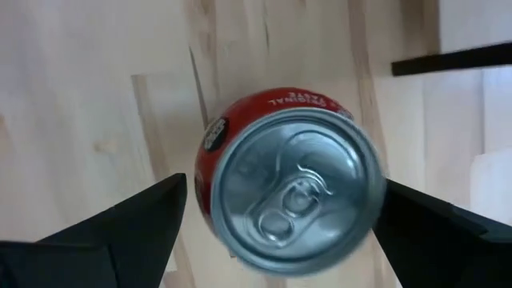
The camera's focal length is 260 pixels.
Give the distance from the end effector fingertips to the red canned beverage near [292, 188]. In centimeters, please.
2.7 centimeters
